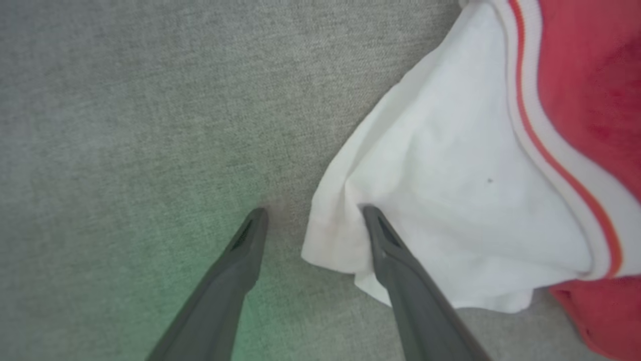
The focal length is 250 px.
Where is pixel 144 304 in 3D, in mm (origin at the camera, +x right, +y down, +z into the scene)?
(-78, 59, 108)

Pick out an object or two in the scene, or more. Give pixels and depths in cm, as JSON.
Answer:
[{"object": "red jersey-style T-shirt", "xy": [450, 190], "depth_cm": 11.1}]

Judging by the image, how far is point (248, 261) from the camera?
7.8cm

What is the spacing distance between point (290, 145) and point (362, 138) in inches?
1.25

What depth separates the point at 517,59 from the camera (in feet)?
0.343

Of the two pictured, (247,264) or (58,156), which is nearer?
(247,264)

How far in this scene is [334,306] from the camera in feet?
0.363

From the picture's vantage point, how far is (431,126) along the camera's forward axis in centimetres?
10.9

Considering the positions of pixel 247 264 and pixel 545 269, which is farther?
pixel 545 269

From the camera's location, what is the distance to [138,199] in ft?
0.351

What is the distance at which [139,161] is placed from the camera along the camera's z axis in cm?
10.7

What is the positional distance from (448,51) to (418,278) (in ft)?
0.321

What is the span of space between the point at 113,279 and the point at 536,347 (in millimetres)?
212

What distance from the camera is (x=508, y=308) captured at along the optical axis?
0.379 feet

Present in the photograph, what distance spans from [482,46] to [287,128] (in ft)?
0.306

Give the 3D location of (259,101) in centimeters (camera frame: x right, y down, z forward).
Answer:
(-2.5, -3.2, 10.7)

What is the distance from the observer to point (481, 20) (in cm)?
10.6
